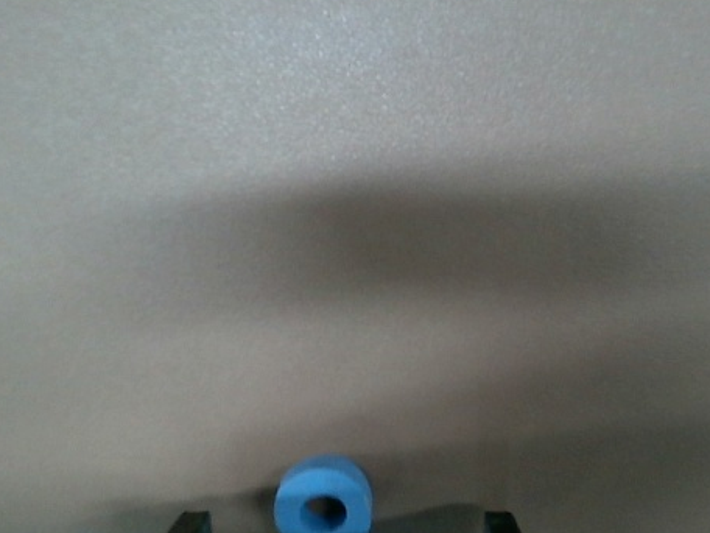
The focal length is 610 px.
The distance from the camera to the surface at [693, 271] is 0.14 m.
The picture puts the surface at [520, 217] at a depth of 0.14 m.
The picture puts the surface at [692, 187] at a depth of 0.13 m.
